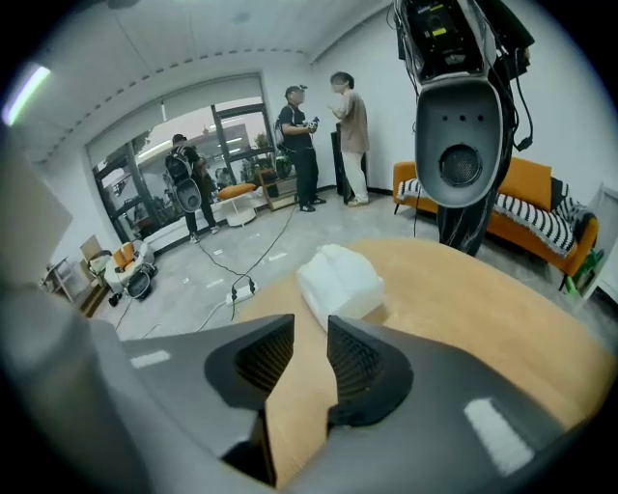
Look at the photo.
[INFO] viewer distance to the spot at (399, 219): 129 cm
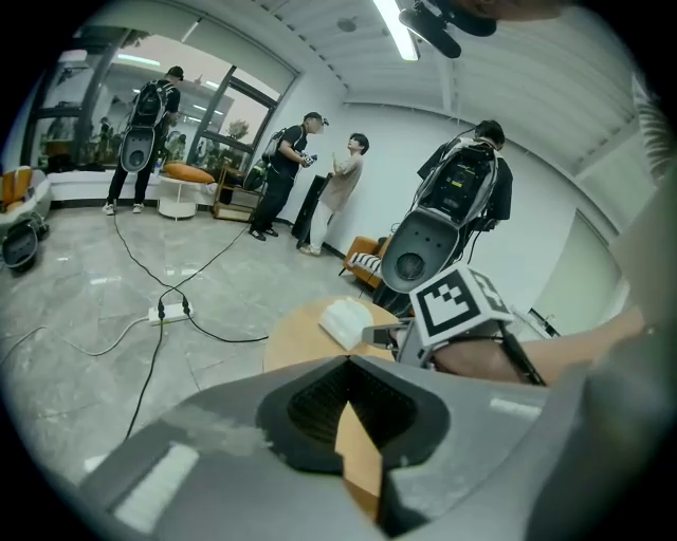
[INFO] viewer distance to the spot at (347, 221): 239 cm
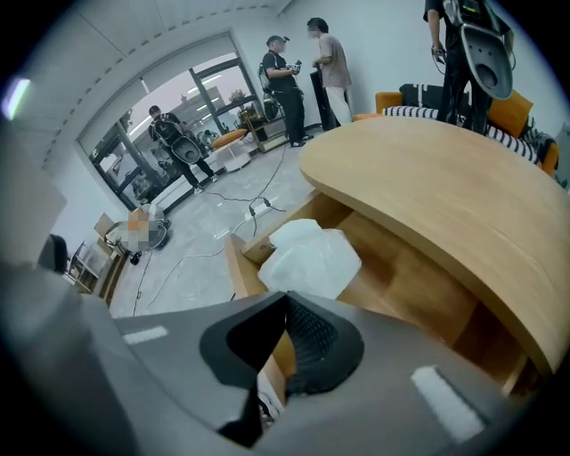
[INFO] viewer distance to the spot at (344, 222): 24 cm
